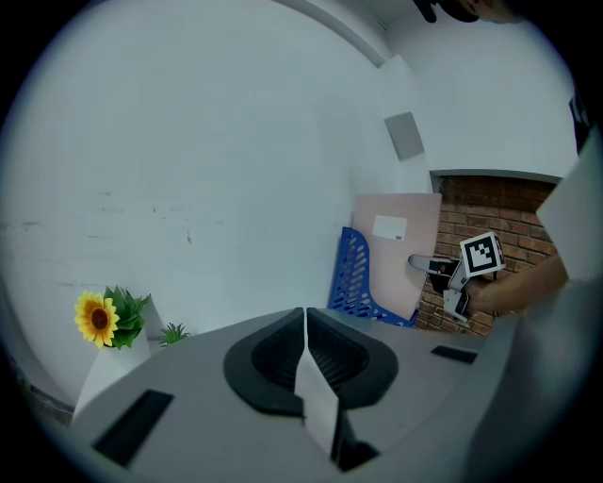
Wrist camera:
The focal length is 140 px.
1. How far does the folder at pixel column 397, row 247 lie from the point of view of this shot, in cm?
~31.4 cm
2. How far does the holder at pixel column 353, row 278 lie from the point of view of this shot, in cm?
~38.6 cm
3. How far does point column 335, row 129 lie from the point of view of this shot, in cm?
~38.5 cm
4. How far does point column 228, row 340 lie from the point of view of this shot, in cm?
~6.0 cm
